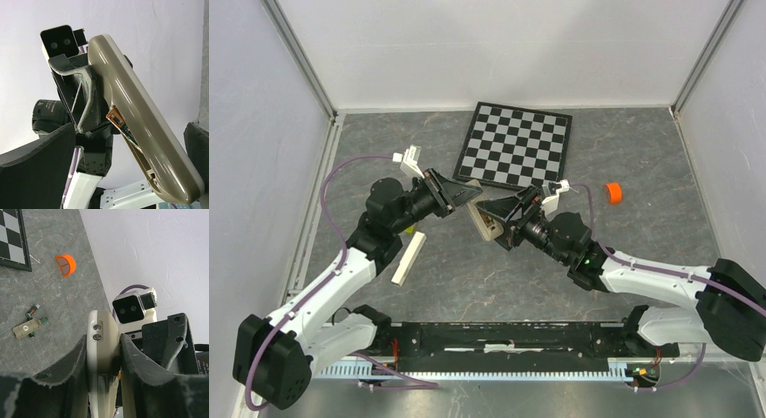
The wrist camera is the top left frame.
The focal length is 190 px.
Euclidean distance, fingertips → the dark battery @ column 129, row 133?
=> About 20 millimeters.
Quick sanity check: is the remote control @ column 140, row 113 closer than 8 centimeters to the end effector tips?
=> Yes.
